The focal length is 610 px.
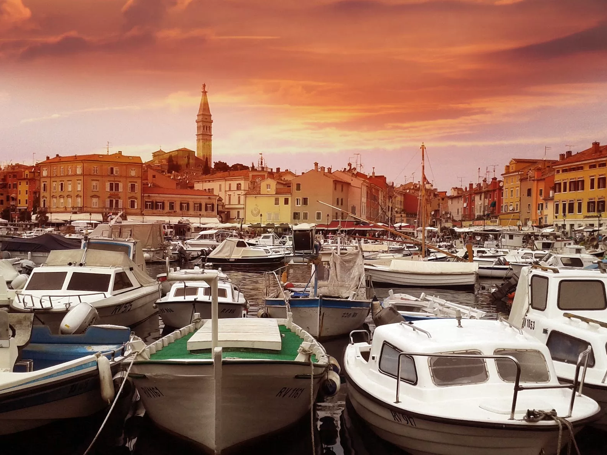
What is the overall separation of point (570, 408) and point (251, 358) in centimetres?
452

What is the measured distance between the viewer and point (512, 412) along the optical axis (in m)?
7.95

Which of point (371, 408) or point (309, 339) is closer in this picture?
point (371, 408)

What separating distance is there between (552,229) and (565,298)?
55712mm

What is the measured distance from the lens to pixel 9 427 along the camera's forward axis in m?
9.79

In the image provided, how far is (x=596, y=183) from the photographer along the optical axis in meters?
69.5

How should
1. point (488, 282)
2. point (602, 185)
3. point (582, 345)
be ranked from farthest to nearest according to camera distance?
point (602, 185) > point (488, 282) > point (582, 345)

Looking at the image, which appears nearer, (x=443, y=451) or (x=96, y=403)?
(x=443, y=451)

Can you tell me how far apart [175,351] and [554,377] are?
633 cm

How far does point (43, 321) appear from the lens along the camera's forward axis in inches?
630

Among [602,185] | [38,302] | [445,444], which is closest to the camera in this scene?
[445,444]

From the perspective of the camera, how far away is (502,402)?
8.40 m

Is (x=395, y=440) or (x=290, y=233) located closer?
(x=395, y=440)

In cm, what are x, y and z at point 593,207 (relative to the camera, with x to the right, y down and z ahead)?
(3314, -226, 6934)

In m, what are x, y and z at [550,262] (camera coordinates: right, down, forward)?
(11.84, 1.67, 29.07)

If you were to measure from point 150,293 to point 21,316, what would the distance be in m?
10.8

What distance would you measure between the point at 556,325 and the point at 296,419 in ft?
16.7

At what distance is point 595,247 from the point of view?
46.6m

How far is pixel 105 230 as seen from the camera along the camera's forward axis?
42553mm

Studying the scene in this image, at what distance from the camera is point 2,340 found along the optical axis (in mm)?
9929

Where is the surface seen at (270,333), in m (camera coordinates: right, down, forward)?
(-0.60, 1.91, 11.05)

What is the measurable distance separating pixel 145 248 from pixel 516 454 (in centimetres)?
4163

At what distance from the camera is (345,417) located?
1198 centimetres
